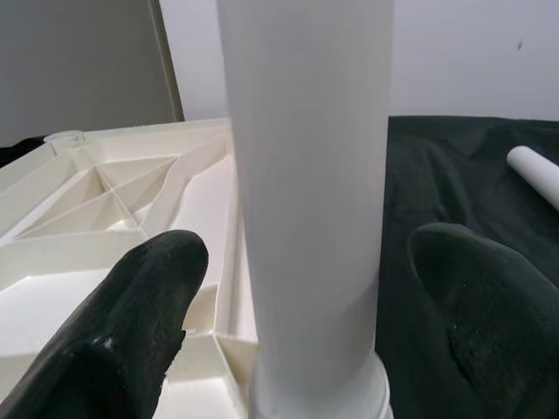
Between the point at (550,242) and the point at (299,192), the one more in the foreground is the point at (299,192).
Along the camera's viewing axis, the point at (529,174) is 34.9 centimetres out.
The vector from the point at (497,133) to the point at (25,379) has a length of 54.8 centimetres.
